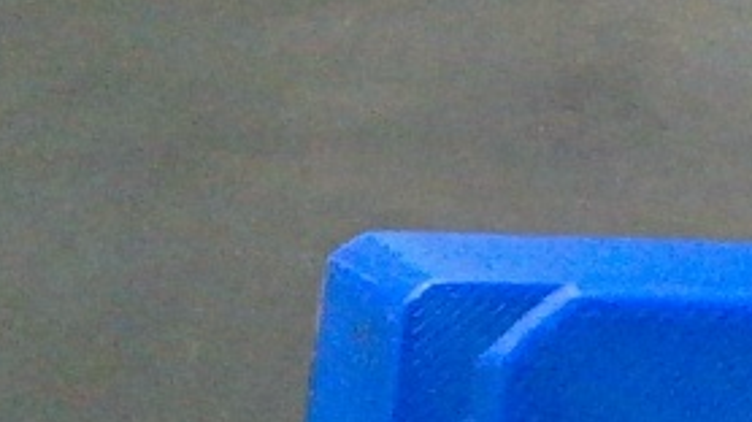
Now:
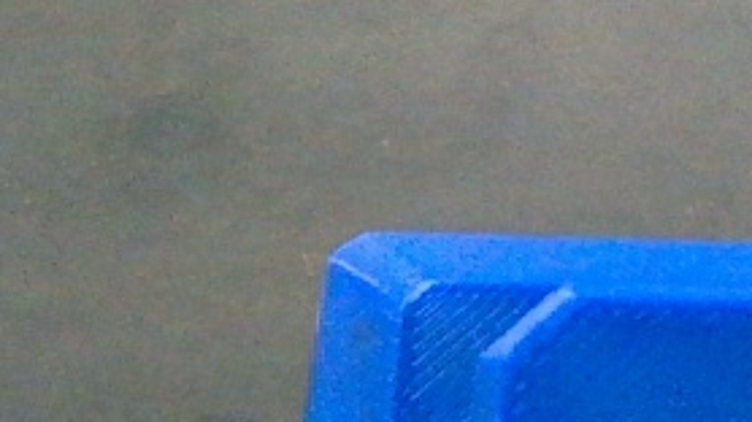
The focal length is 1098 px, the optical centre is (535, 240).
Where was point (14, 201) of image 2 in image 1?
[470, 146]
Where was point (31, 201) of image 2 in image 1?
[484, 147]
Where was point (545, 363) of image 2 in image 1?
moved
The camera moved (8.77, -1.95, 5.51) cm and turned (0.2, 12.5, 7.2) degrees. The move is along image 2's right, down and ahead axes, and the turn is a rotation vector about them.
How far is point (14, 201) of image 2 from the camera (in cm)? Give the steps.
In image 1: (470, 146)
Lens distortion: small
Corrected for the turn = (470, 146) rotated by (-0.2, -12.5, -7.2) degrees = (211, 171)
Disparity in x = 211 - 14 = 197 px
Pixels from centre = 211 - 535 = -324 px
Depth = (focal length * move right - pixels from centre * move ahead) / disparity = (1098 * 8.77 - (-324) * 5.51) / 197 = (9629.46 - (-1785.24)) / 197 = 11414.7 / 197 = 57.9 cm
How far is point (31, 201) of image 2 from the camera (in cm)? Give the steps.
In image 1: (484, 147)
Lens distortion: small
Corrected for the turn = (484, 147) rotated by (-0.2, -12.5, -7.2) degrees = (227, 170)
Disparity in x = 227 - 31 = 196 px
Pixels from centre = 227 - 535 = -308 px
Depth = (focal length * move right - pixels from centre * move ahead) / disparity = (1098 * 8.77 - (-308) * 5.51) / 196 = (9629.46 - (-1697.08)) / 196 = 11326.54 / 196 = 57.8 cm
